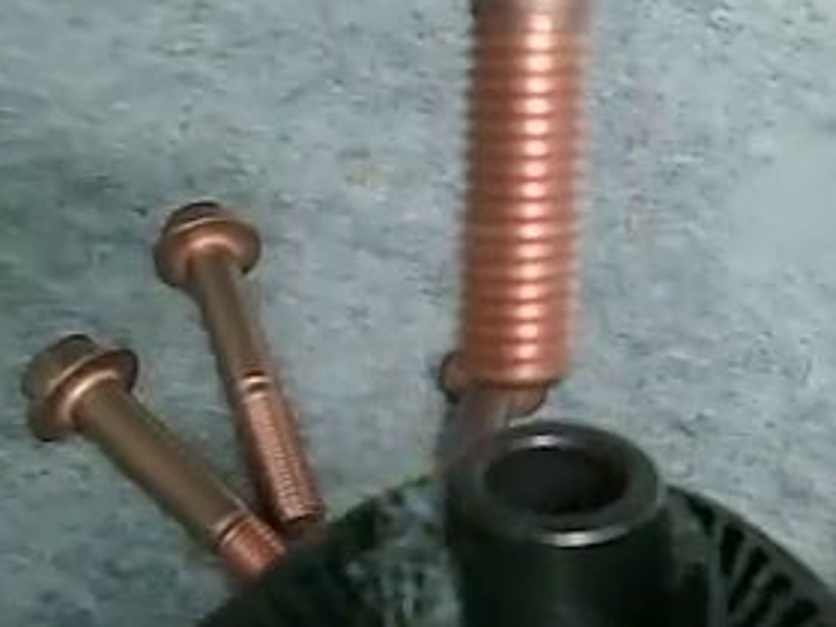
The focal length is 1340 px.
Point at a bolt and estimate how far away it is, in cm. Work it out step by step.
Location: (79, 386)
Opposite edges: (32, 357), (240, 504)
Size in pixels = sqrt((240 - 32)**2 + (504 - 357)**2) = 255 px
Actual size ~ 4.7 cm
Depth = focal length * actual size / size in pixels = 1340 * 4.7 / 255 = 24.7 cm
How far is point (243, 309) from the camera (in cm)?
26.8
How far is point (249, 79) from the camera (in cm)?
35.0
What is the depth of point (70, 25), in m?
0.347
